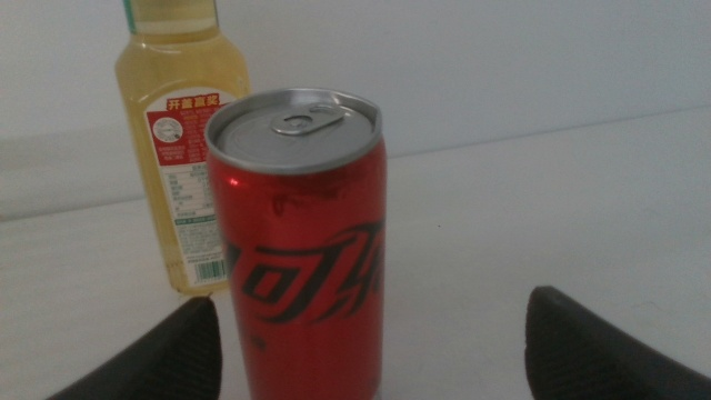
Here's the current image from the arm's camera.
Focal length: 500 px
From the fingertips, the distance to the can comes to 0.041 m.
